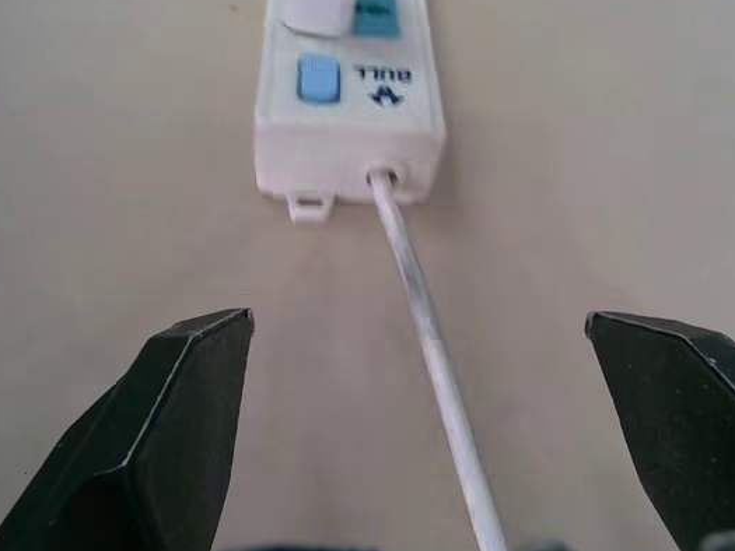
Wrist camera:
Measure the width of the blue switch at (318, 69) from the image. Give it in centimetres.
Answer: 1.2
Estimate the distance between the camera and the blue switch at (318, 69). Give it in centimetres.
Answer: 16.9
